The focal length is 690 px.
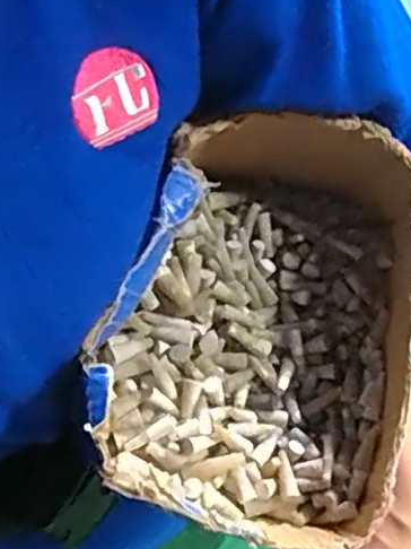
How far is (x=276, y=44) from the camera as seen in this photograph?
24.2 cm

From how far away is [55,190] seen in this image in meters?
0.221

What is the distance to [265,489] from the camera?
0.274 m

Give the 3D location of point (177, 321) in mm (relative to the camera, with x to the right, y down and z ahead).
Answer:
(-11, 20, 293)

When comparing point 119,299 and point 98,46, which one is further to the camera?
point 119,299

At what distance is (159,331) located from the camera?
28.9 cm

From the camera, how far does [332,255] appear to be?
0.317m

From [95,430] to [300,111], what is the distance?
143 millimetres

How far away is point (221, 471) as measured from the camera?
10.94 inches

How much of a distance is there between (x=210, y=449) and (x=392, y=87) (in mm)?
163

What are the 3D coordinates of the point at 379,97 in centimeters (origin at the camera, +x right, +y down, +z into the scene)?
(6.9, -7.0, 27.3)

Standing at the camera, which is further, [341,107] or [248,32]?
[341,107]

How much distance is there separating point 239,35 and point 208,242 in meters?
0.097

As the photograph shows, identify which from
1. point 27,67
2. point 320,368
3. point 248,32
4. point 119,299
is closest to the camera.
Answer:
point 27,67

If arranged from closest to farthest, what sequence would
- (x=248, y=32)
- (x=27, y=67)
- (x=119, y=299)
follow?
(x=27, y=67)
(x=248, y=32)
(x=119, y=299)

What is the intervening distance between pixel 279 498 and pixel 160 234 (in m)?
0.118

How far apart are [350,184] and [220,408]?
120 mm

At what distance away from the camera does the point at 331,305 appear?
1.020ft

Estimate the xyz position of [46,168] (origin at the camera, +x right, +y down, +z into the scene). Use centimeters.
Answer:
(-4.8, -3.2, 21.7)

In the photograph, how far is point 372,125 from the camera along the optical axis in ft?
0.914

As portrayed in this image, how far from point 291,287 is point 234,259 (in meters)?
0.029

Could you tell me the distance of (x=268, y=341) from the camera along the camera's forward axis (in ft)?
0.987

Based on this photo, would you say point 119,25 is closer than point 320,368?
Yes
